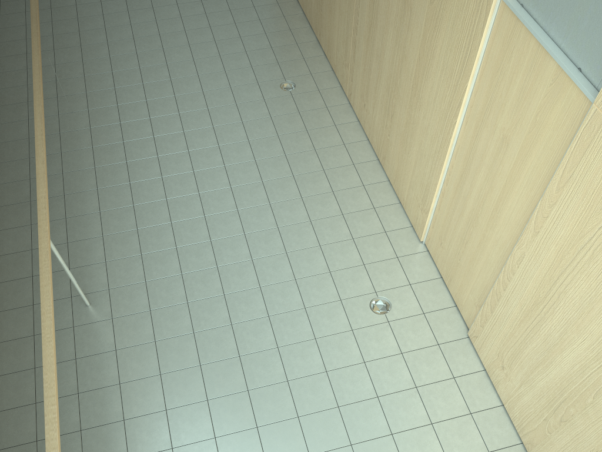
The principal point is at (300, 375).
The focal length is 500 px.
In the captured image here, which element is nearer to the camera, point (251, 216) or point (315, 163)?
point (251, 216)

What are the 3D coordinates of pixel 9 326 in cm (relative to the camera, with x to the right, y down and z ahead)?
(-246, -41, 421)

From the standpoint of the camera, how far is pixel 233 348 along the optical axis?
13.5 ft

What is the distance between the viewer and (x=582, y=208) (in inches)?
103

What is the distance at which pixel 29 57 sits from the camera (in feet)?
19.8

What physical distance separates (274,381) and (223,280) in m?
1.12

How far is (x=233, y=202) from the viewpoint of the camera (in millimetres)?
4900

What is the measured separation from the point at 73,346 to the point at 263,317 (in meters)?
1.58

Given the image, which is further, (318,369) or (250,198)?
(250,198)

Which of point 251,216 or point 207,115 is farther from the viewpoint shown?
point 207,115

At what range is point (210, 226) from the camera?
4.75 m

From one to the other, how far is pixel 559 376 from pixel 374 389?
4.36ft

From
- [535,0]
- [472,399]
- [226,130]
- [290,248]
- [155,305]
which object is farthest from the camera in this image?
[226,130]

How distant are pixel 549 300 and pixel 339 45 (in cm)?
419

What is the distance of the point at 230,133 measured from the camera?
5.38 meters

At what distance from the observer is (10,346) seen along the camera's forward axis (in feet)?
13.5

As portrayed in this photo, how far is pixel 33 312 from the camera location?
168 inches

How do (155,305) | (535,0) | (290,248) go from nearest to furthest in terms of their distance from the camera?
(535,0) < (155,305) < (290,248)

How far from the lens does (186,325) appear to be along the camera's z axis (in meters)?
4.22

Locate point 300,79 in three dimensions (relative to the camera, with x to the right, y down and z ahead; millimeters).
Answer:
(-10, -3467, 5846)

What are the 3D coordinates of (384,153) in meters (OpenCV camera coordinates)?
(0.84, -2.22, 4.99)

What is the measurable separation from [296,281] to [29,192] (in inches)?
113

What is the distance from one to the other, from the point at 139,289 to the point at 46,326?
1306mm
